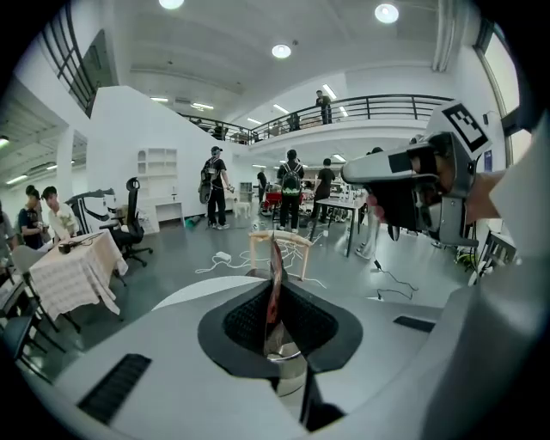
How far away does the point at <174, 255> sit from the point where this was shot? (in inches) 79.8 inches
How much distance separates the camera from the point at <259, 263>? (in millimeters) 2065 millimeters
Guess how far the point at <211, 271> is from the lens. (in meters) 1.750 meters
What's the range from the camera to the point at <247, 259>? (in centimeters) 214.9 centimeters
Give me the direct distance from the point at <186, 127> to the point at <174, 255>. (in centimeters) 396.9 centimeters
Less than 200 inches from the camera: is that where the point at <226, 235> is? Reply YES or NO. YES
